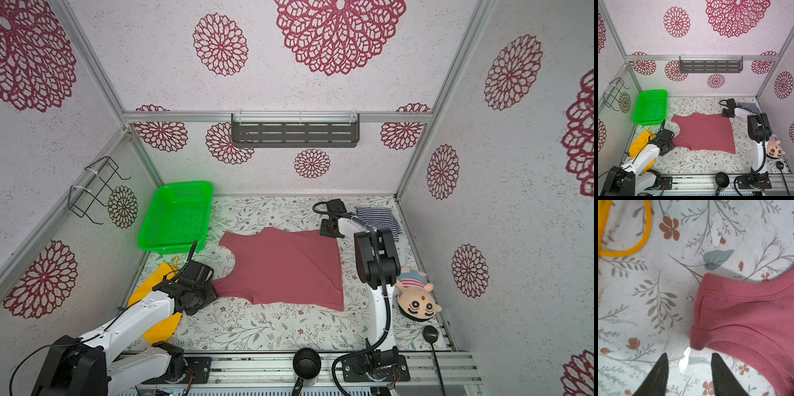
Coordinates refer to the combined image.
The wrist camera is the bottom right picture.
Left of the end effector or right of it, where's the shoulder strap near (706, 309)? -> right
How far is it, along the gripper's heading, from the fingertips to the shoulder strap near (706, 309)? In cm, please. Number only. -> 2.8
